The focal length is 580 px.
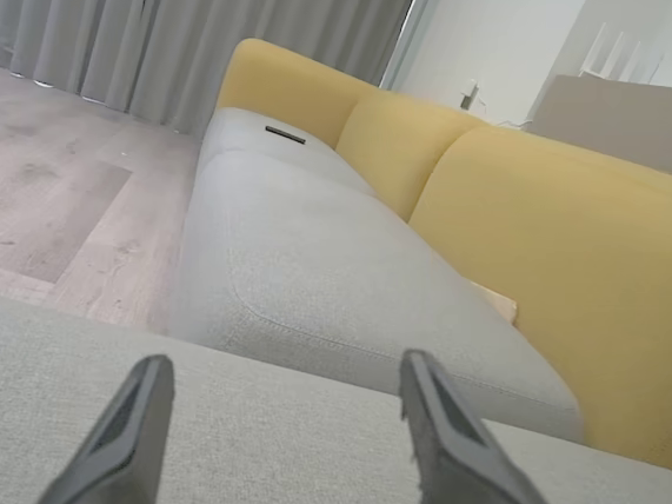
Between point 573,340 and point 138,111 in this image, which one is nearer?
point 573,340

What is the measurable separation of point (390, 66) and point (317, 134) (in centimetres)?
107.0

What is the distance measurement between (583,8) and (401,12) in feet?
6.477

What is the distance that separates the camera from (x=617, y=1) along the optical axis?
1947 millimetres

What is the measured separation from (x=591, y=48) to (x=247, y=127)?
3.724ft

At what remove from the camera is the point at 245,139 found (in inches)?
72.91

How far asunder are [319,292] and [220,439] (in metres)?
0.417

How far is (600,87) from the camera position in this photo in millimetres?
1741

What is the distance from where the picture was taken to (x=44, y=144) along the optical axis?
2.212m

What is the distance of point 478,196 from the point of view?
1.467 m

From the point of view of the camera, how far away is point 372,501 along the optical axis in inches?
13.36

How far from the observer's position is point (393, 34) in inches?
148.83

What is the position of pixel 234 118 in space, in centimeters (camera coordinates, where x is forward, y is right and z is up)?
(238.0, -41.3, 53.7)

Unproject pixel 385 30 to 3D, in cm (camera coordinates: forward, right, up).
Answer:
(376.3, 29.3, 135.7)

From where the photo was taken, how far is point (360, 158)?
7.990ft

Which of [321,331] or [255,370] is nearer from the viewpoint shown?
[255,370]

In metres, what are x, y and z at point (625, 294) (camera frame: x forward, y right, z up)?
(0.914, 0.439, -0.068)

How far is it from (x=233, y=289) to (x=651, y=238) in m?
0.639

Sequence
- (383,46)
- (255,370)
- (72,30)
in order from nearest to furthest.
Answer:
1. (255,370)
2. (72,30)
3. (383,46)

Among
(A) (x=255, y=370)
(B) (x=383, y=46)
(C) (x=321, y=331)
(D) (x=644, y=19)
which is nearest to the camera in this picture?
(A) (x=255, y=370)

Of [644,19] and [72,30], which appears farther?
[72,30]

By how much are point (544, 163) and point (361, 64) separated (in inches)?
105.74

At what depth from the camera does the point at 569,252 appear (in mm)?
1077
